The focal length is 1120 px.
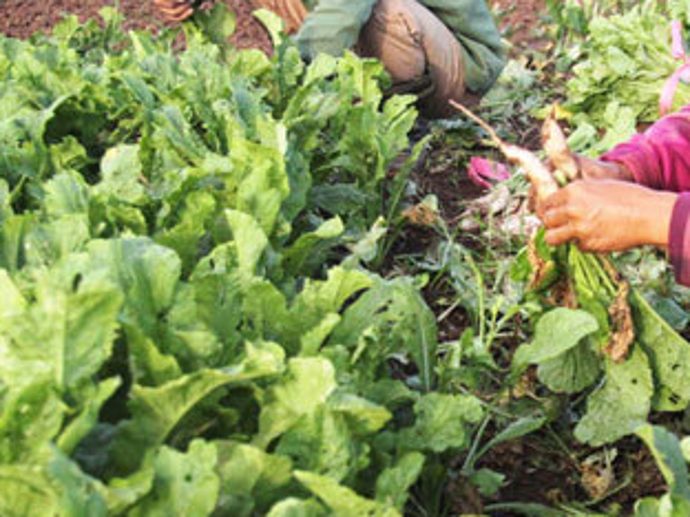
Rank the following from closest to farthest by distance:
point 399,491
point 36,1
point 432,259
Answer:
1. point 399,491
2. point 432,259
3. point 36,1

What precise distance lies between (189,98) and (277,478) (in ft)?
6.70

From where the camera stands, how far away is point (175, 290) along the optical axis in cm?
185

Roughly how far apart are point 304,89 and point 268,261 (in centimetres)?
149

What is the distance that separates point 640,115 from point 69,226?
3.57 meters

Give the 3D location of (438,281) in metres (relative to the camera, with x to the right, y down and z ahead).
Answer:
(0.28, 0.07, 3.34)

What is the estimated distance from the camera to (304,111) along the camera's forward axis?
3524mm

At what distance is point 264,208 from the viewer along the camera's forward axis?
7.75 feet

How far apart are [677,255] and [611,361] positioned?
12.4 inches

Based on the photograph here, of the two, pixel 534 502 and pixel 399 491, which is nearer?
pixel 399 491

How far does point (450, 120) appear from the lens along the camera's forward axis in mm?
5176

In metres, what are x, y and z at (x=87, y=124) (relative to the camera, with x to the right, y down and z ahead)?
(-0.75, -0.40, 3.48)

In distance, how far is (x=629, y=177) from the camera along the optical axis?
2.61m

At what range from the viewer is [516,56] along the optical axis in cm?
704

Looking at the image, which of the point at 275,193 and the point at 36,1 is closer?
the point at 275,193

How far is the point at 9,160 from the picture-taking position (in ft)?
9.48

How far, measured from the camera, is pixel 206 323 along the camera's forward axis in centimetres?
181

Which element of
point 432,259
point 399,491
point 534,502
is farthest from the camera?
point 432,259

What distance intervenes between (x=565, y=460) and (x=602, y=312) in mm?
396

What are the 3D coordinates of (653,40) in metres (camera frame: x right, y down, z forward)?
(1.48, -1.05, 5.24)

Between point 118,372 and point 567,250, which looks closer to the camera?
point 118,372

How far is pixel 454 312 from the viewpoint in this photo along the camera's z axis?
3.17 metres

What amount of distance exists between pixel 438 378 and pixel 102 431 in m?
0.87
